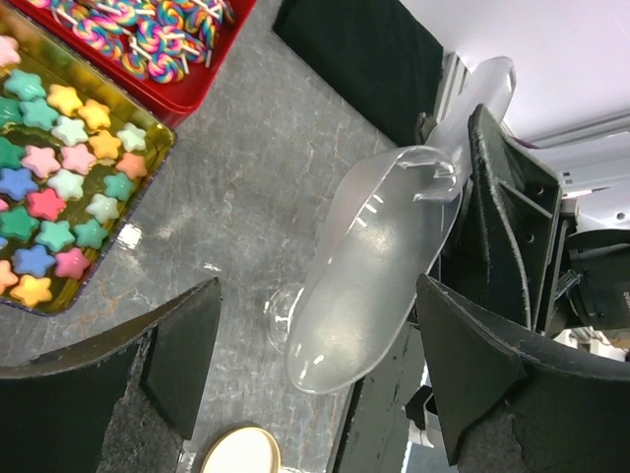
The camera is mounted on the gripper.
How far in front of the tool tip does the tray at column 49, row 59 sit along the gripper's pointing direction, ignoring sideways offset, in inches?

8.2 in

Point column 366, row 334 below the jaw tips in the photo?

yes

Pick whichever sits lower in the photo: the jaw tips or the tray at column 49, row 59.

the jaw tips

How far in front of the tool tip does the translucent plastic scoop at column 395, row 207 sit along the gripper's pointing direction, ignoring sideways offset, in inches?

1.9 in

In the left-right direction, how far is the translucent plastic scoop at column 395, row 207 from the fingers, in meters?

right: 0.038 m

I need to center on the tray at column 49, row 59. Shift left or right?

left

